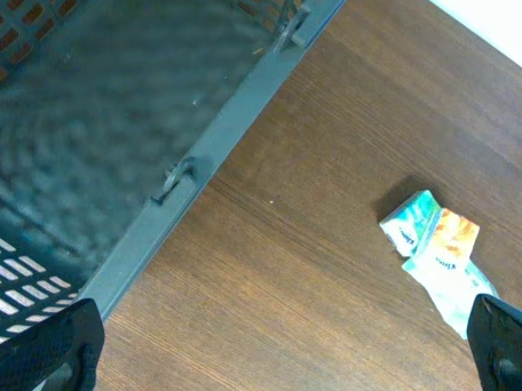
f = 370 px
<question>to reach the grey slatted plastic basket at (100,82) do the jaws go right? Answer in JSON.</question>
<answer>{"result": false}</answer>
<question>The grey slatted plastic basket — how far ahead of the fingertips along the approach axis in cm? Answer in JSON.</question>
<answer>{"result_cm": 36.1}</answer>
